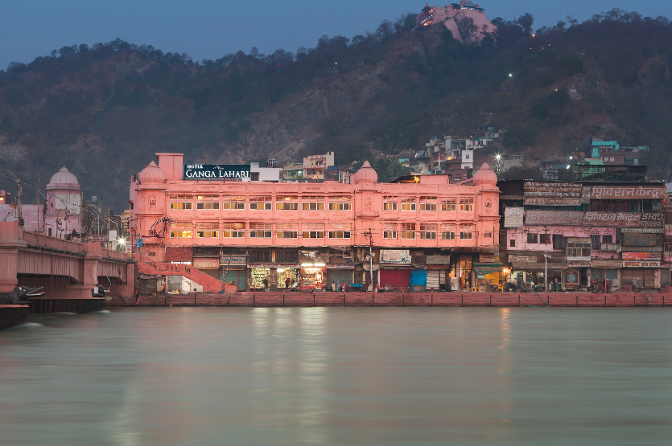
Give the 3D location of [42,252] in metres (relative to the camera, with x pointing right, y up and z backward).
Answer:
(-19.20, -1.95, -59.66)

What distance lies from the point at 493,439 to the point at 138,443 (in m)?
8.99

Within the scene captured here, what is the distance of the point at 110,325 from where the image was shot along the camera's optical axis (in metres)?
65.2

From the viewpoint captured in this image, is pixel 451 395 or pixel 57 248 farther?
pixel 57 248

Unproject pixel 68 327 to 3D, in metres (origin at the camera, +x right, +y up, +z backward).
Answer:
(-18.58, -7.28, -63.44)

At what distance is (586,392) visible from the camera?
1273 inches

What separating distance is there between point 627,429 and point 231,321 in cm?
4858

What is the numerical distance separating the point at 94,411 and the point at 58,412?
41.6 inches

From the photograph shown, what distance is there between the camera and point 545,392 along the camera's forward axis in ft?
106

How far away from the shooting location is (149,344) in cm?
5050

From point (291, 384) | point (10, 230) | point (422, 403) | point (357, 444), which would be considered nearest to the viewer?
point (357, 444)

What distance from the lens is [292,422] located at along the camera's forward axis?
26141 mm

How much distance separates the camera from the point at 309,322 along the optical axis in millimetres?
69585

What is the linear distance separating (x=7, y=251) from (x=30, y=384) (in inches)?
778

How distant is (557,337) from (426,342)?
392 inches

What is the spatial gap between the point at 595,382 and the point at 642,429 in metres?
10.4

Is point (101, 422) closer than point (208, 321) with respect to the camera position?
Yes

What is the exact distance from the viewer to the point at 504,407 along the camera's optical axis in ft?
94.8

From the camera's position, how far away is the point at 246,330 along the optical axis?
6161cm

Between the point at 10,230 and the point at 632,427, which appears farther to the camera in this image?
the point at 10,230

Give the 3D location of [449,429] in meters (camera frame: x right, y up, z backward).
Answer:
(3.06, -5.58, -24.67)

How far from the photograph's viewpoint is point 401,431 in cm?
2425

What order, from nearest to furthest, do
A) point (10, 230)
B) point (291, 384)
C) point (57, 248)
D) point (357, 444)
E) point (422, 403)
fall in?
point (357, 444) < point (422, 403) < point (291, 384) < point (10, 230) < point (57, 248)
